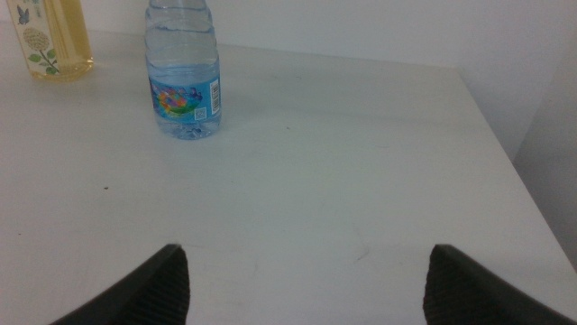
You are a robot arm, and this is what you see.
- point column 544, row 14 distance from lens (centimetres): 55.1
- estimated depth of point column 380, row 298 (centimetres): 27.4
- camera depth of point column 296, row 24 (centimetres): 58.7
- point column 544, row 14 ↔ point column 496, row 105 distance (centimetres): 14.1
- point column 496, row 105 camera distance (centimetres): 63.4
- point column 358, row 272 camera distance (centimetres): 29.0
